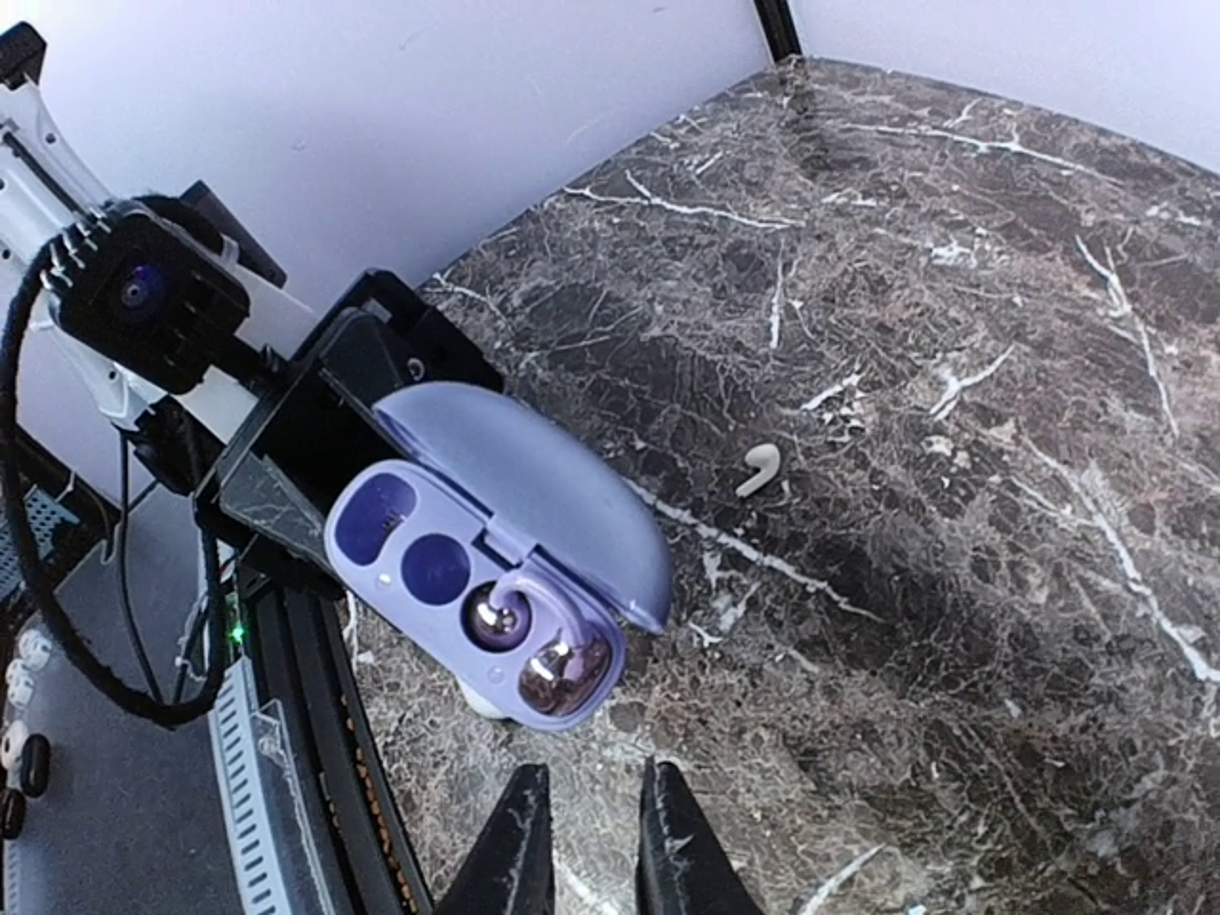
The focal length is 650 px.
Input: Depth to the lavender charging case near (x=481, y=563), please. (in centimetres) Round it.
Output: 12 cm
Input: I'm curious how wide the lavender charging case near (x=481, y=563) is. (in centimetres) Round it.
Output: 6 cm
